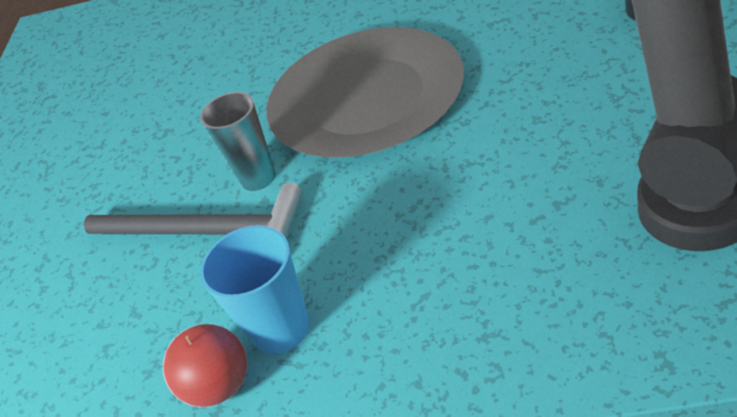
Q1. Find the distance between point [174, 68] and the camera. I need it in centimeters. Round it.
A1. Looks like 130 cm.

Q2. Find the depth of the plate at [364, 92]. I need it in centimeters. Round it.
A2. The plate at [364, 92] sits about 113 cm away.

Q3. what depth is point [418, 108] at
I need it in centimeters. Round it.
A3. 108 cm or so.

Q4. So how far away from us is the hammer at [199, 221] in this picture in centimeters? Round it.
A4. 100 cm.

Q5. Which is nearest the camera out of point [728, 89] and point [574, 223]?
A5. Closer: point [728, 89]

Q6. Could you estimate how far the cup at [246, 271] is from the camera in centimeters? Round it.
A6. The cup at [246, 271] sits about 87 cm away.

Q7. Between the hammer at [199, 221] and the cup at [246, 271], what's the distance in centimeters? Round it.
A7. I'd say 16 cm.

Q8. Depth reading at point [682, 246] in centimeters? Round it.
A8. Roughly 83 cm from the viewpoint.

